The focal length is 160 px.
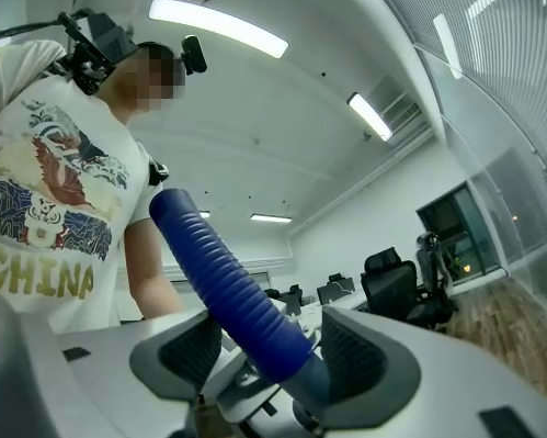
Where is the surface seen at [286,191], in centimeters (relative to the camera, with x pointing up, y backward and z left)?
(76.1, -454.5, -36.5)

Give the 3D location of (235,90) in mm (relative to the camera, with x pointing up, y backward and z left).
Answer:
(1950, -2129, 567)

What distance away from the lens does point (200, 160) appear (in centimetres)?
304.5

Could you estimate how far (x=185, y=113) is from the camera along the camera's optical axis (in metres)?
2.20

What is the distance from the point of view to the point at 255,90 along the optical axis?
2.21m

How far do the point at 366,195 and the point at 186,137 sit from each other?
13.687ft

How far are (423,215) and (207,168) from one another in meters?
4.67

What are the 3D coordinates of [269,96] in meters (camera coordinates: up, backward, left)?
(1.973, -2.326, 0.061)

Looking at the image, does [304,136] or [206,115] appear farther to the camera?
[304,136]

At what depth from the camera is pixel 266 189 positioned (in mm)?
4276

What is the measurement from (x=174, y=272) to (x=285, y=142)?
453.8cm

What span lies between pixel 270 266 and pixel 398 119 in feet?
17.03

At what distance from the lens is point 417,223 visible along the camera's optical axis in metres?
2.91

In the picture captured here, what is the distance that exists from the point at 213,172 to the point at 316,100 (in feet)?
8.10

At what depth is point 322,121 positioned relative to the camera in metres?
2.90

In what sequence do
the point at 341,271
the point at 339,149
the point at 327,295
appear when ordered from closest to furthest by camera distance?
1. the point at 327,295
2. the point at 339,149
3. the point at 341,271

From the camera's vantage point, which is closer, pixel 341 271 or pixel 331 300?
pixel 331 300

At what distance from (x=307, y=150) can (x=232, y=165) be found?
1.64m

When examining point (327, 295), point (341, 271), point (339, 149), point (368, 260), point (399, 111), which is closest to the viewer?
point (368, 260)

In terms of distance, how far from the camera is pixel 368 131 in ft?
8.06

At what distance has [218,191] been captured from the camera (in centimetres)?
393.5

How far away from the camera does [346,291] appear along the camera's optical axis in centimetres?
238.3

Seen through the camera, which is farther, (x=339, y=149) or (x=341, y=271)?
(x=341, y=271)
